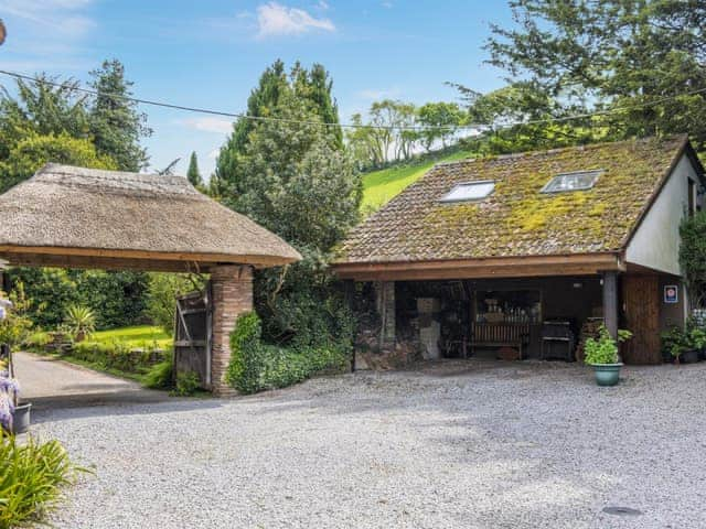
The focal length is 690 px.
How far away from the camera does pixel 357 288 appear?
1564 cm

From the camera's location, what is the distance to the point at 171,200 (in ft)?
41.2

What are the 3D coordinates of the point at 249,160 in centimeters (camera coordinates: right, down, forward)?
(-237, -240, 1591)

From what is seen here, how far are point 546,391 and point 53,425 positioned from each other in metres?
7.26

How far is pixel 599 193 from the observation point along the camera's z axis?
13562 mm

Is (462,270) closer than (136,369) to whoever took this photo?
Yes

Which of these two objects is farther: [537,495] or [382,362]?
[382,362]

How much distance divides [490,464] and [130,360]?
44.6 ft

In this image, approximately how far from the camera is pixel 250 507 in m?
5.42

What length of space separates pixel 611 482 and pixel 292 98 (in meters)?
13.5

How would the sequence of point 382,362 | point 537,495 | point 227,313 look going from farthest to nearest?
point 382,362, point 227,313, point 537,495

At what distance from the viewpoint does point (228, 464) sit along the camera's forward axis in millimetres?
6855

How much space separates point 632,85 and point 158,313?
14.4 meters

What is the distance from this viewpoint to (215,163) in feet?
106

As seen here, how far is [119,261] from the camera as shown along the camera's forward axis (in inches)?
477

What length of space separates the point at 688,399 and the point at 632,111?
1045 centimetres

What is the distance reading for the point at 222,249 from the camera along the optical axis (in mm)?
11312

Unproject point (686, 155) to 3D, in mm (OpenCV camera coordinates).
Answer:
(7630, -2485, 15805)

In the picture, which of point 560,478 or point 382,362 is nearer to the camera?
point 560,478

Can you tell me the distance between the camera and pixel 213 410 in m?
10.6

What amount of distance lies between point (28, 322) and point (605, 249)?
28.4 ft

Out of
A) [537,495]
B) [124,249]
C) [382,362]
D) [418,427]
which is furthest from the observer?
[382,362]

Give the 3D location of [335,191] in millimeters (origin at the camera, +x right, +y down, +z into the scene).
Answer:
(-374, -1606, 15133)
